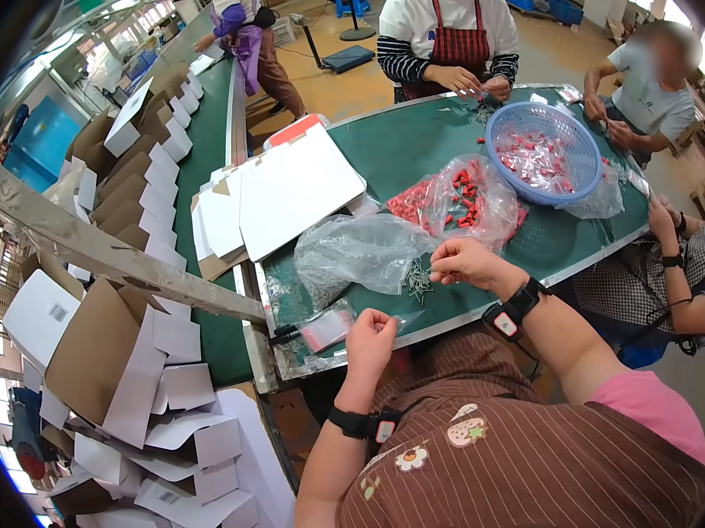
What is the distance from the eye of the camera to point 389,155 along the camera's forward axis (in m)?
0.62

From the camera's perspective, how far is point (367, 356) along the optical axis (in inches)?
14.33

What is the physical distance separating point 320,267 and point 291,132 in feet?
2.55

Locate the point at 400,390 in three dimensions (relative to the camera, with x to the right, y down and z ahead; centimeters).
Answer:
(9.5, 25.5, 50.0)

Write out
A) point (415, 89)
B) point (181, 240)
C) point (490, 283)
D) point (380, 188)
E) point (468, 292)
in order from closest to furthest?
point (490, 283)
point (468, 292)
point (380, 188)
point (181, 240)
point (415, 89)

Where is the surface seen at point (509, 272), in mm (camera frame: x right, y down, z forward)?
(234, 12, 357)

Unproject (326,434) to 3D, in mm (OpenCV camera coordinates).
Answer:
(-39, 235, 320)

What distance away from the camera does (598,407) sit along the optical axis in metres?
0.14

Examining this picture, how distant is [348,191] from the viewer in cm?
54.4

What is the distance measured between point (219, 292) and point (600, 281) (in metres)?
1.06

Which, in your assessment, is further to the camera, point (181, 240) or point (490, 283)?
point (181, 240)

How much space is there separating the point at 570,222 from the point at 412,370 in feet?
1.67

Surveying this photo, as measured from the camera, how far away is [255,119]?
1835 mm

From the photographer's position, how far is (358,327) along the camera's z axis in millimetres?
400

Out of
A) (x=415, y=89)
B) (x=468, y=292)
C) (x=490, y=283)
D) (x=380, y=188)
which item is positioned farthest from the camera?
(x=415, y=89)

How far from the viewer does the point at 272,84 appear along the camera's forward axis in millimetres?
1419

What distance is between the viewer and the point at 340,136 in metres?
0.67

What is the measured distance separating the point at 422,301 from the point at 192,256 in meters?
0.58

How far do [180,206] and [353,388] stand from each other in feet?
2.43

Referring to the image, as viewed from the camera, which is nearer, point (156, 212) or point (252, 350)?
point (252, 350)

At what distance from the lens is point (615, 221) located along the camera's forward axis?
1.488 feet

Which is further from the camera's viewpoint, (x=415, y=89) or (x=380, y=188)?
(x=415, y=89)

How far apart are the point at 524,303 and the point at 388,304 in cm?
25.5
